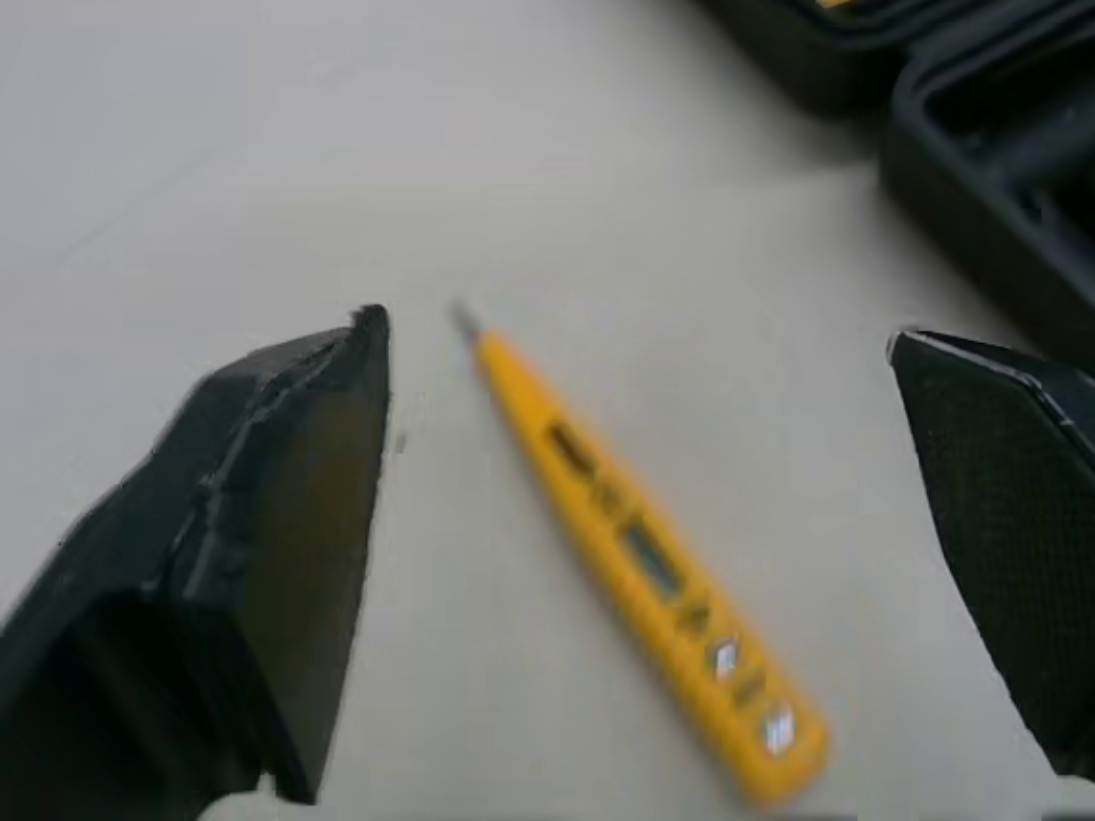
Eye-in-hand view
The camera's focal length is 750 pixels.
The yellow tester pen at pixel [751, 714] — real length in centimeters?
approx. 10.9 cm
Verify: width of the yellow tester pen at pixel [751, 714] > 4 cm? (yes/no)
no
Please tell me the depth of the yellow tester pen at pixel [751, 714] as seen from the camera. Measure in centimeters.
approx. 13.0 cm
